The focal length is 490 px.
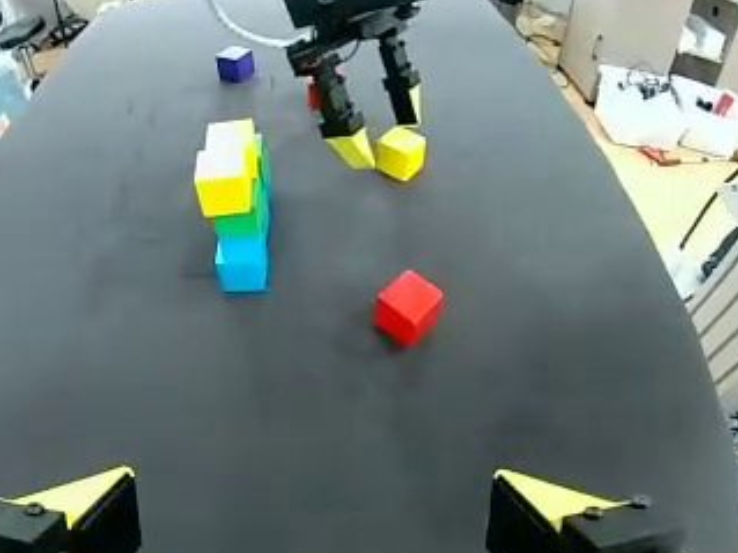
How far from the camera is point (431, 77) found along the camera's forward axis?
0.53m

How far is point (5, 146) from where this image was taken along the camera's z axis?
44.2cm

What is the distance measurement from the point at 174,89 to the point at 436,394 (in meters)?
0.45

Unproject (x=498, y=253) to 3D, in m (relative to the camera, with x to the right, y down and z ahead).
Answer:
(0.099, -0.018, 0.363)

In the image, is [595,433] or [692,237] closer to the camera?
[595,433]

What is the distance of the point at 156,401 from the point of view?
27.4cm

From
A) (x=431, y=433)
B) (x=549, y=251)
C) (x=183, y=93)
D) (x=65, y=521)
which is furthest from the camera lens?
(x=183, y=93)

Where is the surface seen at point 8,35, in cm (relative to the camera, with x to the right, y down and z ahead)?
(-171.5, -123.1, 168.8)

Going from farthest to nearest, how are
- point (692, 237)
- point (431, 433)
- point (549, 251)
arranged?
point (692, 237)
point (549, 251)
point (431, 433)

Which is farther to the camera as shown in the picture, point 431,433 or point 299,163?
point 299,163

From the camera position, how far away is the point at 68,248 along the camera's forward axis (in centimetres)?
34.8

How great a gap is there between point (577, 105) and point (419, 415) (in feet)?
6.96

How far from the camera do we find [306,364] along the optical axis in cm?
29.8

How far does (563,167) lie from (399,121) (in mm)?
165

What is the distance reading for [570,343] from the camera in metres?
0.32

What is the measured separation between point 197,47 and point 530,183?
18.13 inches

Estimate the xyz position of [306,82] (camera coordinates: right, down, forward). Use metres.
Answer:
(-0.065, -0.217, 0.511)

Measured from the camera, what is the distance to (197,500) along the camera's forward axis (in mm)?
239

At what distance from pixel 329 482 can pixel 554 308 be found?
0.20m

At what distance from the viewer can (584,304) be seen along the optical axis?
13.26 inches

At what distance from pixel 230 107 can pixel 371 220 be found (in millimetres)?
222

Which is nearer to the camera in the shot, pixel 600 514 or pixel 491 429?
pixel 600 514

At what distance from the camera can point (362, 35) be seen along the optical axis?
0.33m
